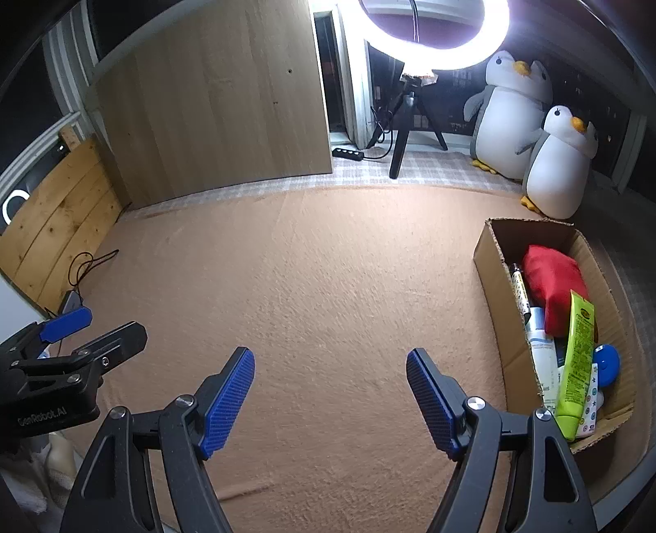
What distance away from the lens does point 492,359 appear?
21.9 centimetres

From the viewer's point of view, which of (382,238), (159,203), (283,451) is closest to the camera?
(283,451)

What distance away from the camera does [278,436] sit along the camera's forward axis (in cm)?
20.9

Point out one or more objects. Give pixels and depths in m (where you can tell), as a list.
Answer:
- soft red pouch (551, 282)
- round blue lid (606, 364)
- tan blanket (320, 287): 0.303 m
- glowing ring light (434, 37)
- thin spotted pen (520, 293)
- white bottle (543, 356)

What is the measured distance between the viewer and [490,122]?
0.338m

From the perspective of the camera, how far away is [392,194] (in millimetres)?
387

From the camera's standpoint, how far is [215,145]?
1.381 feet

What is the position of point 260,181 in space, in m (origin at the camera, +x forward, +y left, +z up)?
(0.477, 0.141, 0.211)

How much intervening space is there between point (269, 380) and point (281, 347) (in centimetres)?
3.8

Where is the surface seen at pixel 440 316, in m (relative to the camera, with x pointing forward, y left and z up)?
(0.259, -0.122, -0.035)

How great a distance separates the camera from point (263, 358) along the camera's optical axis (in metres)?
0.260

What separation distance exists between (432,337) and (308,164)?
376 mm

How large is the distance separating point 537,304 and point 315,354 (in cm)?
26.1

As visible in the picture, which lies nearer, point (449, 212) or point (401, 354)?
point (401, 354)

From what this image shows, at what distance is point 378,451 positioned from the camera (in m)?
0.190

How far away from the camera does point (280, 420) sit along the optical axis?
21.8cm

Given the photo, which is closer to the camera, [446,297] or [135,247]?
[446,297]

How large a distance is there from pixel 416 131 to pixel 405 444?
0.603 metres
